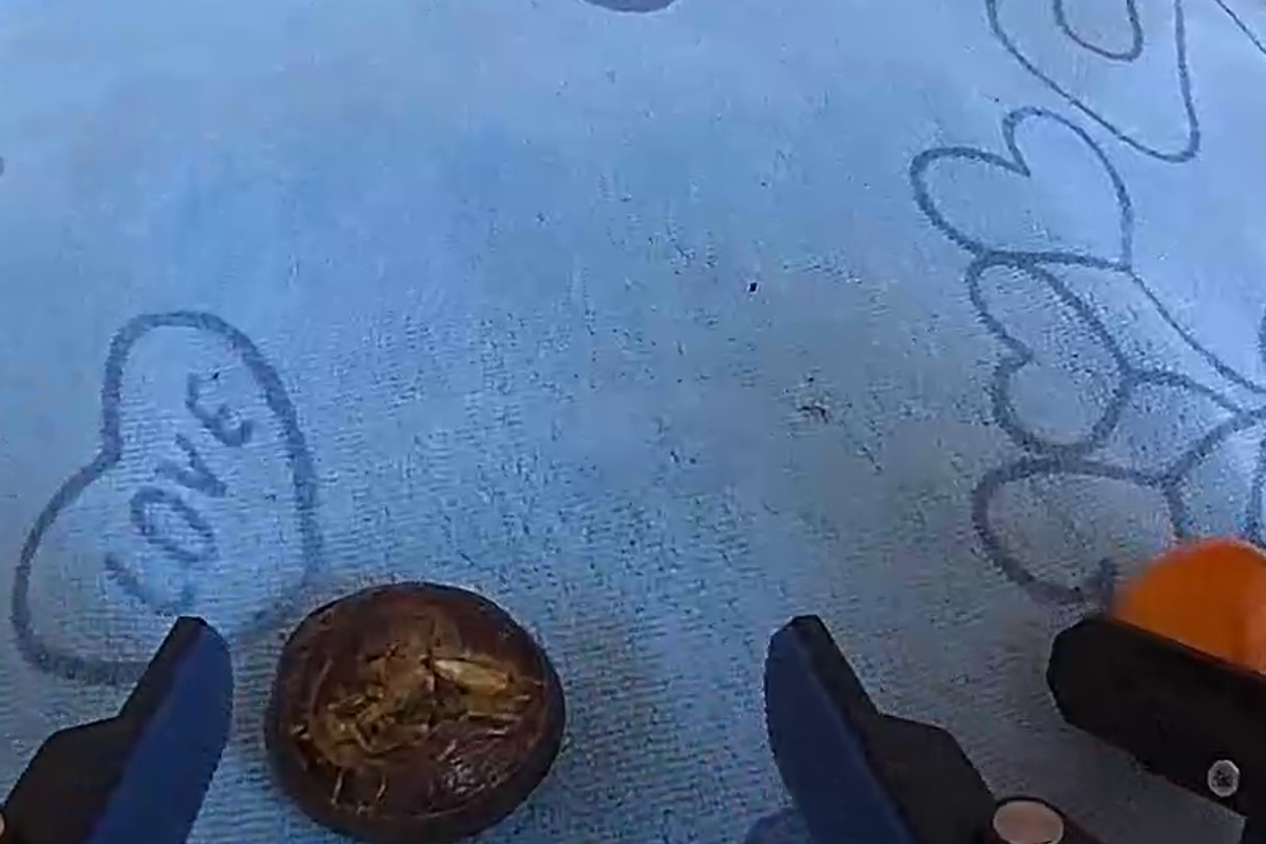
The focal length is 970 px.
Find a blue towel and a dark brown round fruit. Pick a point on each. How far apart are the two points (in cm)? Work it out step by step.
Blue towel: at (501, 236), depth ≈ 21.2 cm
Dark brown round fruit: at (414, 710), depth ≈ 12.3 cm
Difference across the image ≈ 7.7 cm
Depth difference = 21.2 - 12.3 = 8.9 cm
Straight-line distance = √(difference across the image² + depth difference²) = √(7.7² + 8.9²) = 11.8 cm
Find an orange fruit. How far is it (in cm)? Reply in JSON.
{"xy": [1211, 604], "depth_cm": 12.1}
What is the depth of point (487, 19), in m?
0.275
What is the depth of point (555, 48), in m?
0.264
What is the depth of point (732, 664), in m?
0.149
